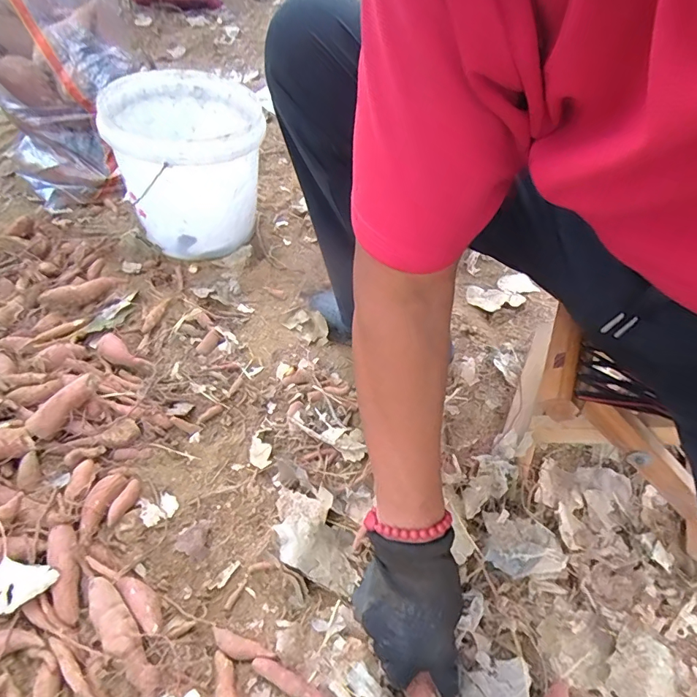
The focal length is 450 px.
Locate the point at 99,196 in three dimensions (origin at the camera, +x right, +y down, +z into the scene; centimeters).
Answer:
(-50.9, -31.0, 93.0)

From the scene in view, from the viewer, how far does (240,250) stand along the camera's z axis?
0.825 metres

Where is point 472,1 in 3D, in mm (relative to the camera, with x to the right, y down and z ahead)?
(47, -133, 174)

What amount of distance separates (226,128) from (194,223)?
0.221 m

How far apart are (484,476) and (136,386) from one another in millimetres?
443

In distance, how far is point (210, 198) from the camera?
0.725 m

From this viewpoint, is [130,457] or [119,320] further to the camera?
[119,320]

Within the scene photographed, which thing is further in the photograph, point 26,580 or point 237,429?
point 237,429

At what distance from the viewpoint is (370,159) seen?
26.2 cm

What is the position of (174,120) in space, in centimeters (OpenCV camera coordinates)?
(-31.8, -41.6, 83.0)

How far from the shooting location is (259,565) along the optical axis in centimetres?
47.2

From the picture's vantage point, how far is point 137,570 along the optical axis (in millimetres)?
445

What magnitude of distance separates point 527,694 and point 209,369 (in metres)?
0.504

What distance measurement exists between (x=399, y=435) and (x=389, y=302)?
0.334ft

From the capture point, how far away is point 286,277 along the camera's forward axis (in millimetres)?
803

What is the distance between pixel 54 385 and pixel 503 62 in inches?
24.09

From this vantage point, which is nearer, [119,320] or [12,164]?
[119,320]

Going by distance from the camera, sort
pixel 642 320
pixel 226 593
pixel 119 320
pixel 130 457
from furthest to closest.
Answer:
pixel 119 320 → pixel 130 457 → pixel 226 593 → pixel 642 320

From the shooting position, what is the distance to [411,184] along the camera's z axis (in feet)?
0.803

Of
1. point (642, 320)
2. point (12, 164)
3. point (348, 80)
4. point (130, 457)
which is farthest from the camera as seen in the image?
point (12, 164)

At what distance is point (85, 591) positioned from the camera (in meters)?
0.429

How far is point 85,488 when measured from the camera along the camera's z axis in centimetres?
47.9

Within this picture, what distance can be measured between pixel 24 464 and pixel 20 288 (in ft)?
1.043
